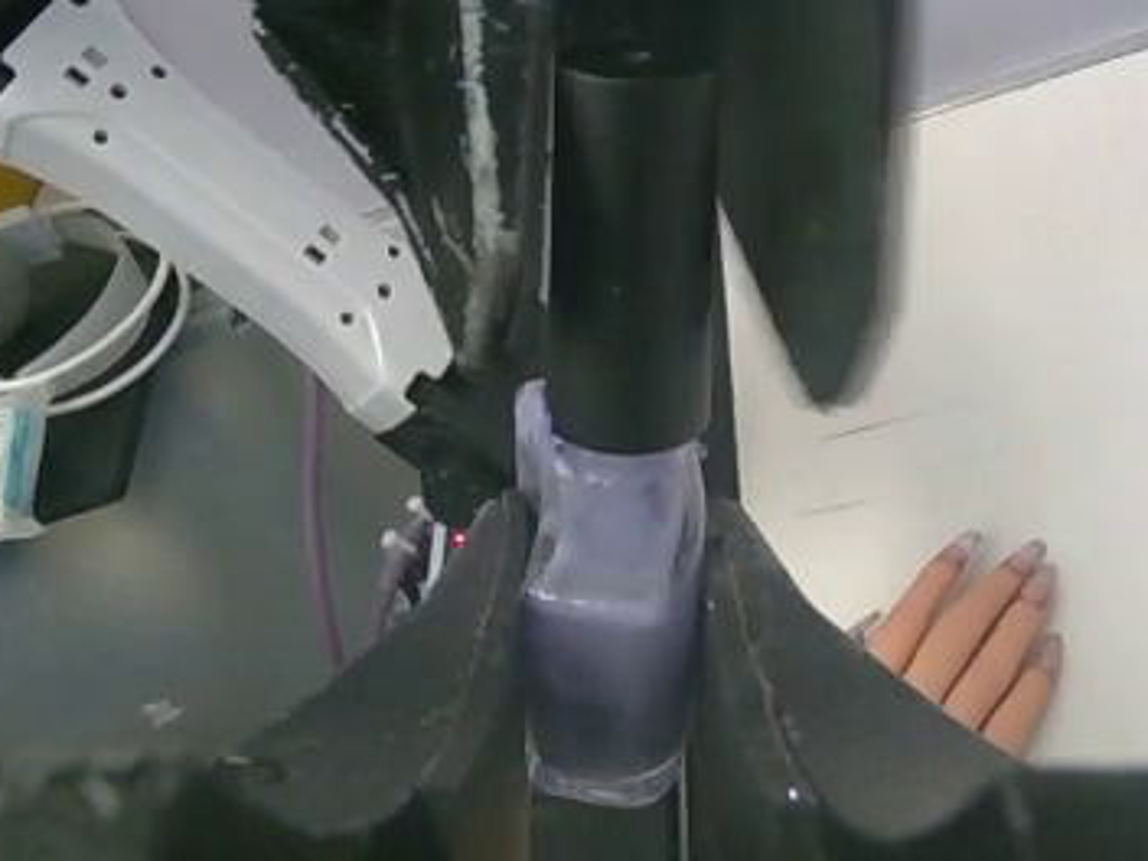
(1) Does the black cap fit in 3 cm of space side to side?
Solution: Yes
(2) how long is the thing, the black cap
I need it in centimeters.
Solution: Roughly 3.5 cm
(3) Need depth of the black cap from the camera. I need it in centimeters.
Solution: Roughly 10.3 cm
